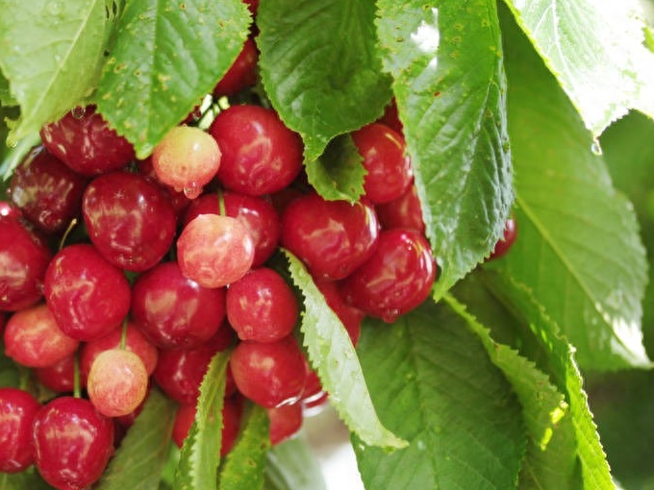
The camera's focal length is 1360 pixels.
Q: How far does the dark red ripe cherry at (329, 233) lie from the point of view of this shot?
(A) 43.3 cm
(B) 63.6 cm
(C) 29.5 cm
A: (C) 29.5 cm
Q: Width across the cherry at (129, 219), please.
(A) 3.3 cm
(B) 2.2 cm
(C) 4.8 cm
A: (B) 2.2 cm
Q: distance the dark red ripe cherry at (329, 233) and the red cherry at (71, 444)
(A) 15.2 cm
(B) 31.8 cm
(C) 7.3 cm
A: (C) 7.3 cm
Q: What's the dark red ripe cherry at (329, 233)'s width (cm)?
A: 2.1 cm
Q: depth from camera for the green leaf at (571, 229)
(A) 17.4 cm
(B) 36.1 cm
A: (B) 36.1 cm
